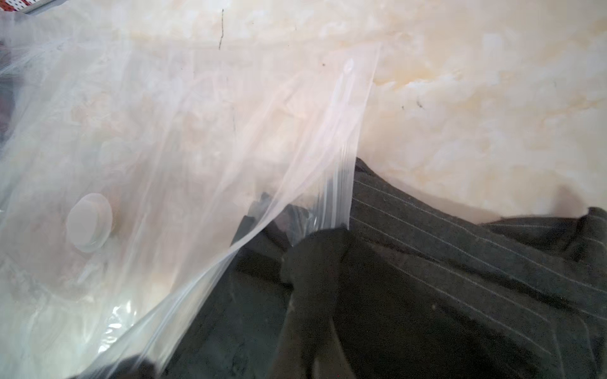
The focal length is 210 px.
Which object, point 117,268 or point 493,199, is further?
point 117,268

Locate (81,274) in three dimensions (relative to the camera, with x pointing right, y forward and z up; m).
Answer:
(-0.234, 0.222, -0.086)

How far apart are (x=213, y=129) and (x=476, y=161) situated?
0.219m

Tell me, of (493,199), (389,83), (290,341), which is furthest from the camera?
(389,83)

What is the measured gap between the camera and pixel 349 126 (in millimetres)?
173

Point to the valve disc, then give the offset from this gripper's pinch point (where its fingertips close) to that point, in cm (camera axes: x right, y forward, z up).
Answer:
(89, 222), offset (-23.4, 13.5, 1.4)

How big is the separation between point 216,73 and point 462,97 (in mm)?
220

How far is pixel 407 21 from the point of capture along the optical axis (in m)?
0.174

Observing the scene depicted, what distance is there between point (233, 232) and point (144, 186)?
0.115 meters

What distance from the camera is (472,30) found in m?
0.161

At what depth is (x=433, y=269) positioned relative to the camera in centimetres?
12.2

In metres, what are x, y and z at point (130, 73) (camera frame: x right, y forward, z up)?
(-0.206, 0.250, 0.124)

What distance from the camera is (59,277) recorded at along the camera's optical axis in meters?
0.229

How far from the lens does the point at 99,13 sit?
11.15 inches

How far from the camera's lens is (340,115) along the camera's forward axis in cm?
17.6

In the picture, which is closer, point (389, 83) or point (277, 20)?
point (389, 83)

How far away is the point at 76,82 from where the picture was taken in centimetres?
27.3

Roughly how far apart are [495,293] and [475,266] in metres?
0.014
